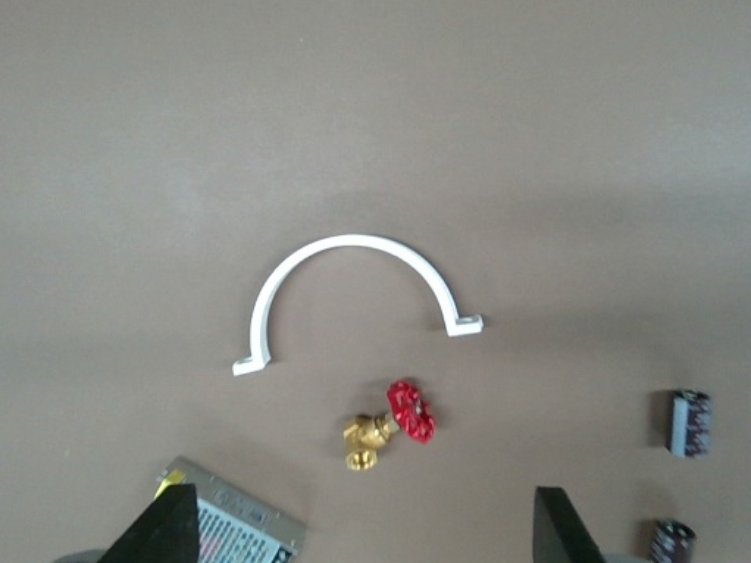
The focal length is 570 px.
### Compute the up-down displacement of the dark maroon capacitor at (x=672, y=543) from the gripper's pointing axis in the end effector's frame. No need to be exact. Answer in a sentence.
In the wrist camera image, the vertical offset of the dark maroon capacitor at (x=672, y=543) from the gripper's pointing line is 16 centimetres down.

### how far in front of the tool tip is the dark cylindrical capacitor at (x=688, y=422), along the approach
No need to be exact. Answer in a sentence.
Only counting the approach direction, the dark cylindrical capacitor at (x=688, y=422) is forward of the fingertip plane by 27 centimetres.

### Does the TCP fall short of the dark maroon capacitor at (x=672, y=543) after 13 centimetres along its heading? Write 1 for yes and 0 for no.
1

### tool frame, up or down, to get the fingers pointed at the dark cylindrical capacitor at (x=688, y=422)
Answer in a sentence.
To aim directly at the dark cylindrical capacitor at (x=688, y=422), the end effector must shift, in its own frame, down.

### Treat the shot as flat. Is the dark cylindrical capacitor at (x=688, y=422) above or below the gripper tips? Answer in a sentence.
The dark cylindrical capacitor at (x=688, y=422) appears above the gripper tips in the shot.

